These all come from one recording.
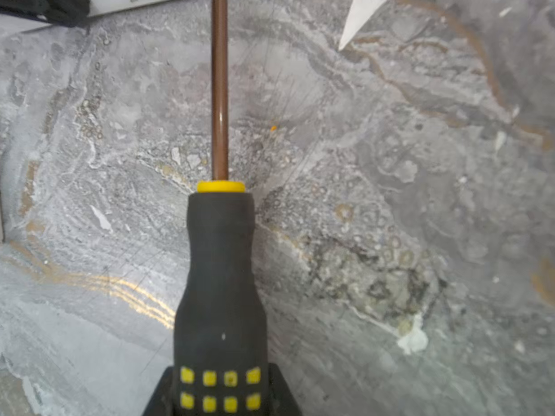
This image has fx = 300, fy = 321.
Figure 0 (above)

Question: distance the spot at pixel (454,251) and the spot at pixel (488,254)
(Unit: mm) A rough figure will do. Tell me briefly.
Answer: The distance is about 8mm.

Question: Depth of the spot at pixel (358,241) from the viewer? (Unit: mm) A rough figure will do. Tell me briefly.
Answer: The spot at pixel (358,241) sits about 99mm away.

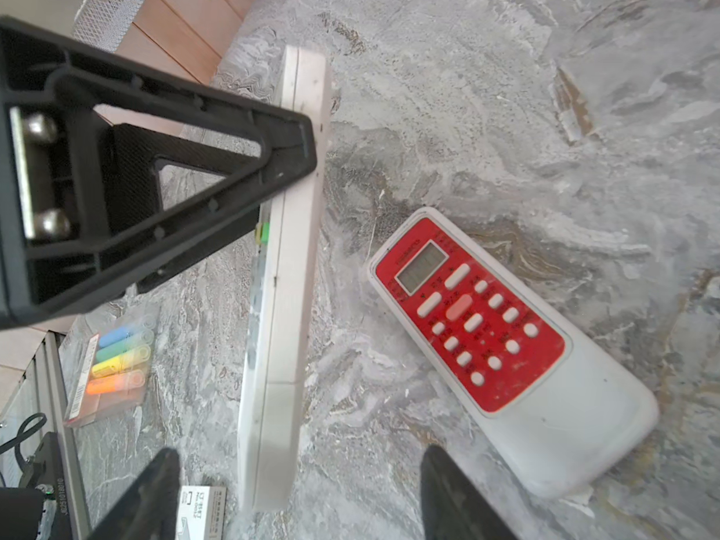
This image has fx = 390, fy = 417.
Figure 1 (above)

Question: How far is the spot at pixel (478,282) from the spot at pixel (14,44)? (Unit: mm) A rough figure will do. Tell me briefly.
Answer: ~187mm

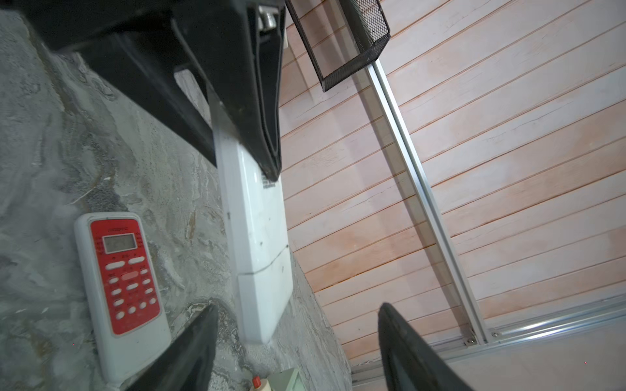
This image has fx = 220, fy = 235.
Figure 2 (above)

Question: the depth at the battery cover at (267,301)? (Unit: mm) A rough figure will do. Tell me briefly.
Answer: About 109mm from the camera.

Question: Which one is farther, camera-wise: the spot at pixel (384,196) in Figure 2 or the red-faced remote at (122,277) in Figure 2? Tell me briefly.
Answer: The spot at pixel (384,196) in Figure 2, it's more distant.

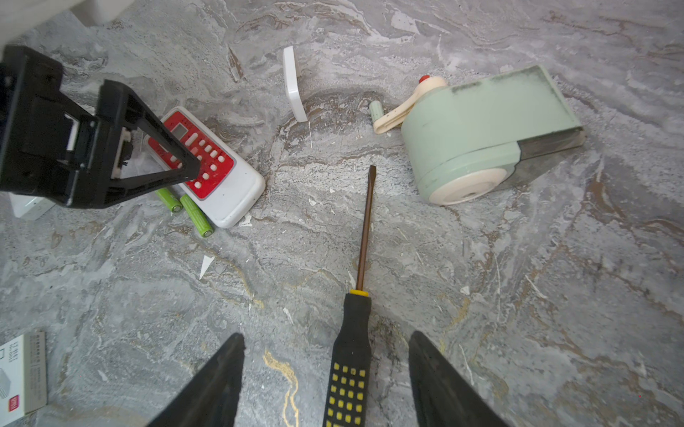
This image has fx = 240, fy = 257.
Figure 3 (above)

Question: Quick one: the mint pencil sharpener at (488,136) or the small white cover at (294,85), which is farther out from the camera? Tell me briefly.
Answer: The small white cover.

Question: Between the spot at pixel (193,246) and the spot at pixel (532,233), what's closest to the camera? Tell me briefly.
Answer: The spot at pixel (532,233) sits closer.

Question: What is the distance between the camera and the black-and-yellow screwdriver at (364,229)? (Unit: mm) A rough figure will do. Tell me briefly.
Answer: Approximately 186mm.

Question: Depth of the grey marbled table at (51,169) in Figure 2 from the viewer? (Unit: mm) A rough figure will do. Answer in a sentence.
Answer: The grey marbled table at (51,169) in Figure 2 sits about 196mm away.

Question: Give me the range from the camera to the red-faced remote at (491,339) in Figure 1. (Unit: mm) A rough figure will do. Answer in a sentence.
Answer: The camera is 183mm from the red-faced remote at (491,339) in Figure 1.

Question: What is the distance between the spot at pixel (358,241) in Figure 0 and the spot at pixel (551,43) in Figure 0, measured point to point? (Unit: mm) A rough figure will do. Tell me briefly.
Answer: They're about 70mm apart.

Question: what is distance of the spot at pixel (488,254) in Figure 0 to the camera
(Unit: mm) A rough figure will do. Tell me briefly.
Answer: Close to 96mm.

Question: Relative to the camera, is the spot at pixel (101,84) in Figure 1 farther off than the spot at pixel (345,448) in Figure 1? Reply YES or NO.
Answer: NO

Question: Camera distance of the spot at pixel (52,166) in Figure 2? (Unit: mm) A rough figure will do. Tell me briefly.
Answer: 196mm.

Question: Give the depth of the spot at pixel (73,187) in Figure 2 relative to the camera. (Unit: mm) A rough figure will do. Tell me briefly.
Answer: Roughly 205mm from the viewpoint.

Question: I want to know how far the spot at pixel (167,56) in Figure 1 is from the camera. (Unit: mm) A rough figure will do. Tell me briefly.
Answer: About 567mm from the camera.

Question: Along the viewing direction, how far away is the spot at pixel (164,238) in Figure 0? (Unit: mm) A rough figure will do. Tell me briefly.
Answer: Depth: 104mm.

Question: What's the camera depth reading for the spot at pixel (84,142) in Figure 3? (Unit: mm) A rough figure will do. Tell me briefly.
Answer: It's about 127mm away.

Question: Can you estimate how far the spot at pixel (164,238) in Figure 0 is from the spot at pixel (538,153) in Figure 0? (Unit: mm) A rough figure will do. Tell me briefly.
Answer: 113mm or so.

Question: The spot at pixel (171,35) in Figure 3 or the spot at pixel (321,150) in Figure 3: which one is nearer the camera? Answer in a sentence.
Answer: The spot at pixel (321,150) in Figure 3 is closer to the camera.

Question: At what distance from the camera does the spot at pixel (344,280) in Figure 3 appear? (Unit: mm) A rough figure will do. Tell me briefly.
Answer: Its depth is about 184mm.

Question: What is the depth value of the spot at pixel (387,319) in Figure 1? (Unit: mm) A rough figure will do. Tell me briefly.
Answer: The depth is 236mm.

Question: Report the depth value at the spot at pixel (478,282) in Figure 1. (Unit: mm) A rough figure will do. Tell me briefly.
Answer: Its depth is about 195mm.

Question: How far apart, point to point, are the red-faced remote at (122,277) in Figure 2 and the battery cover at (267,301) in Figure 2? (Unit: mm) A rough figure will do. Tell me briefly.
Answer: I get 167mm.

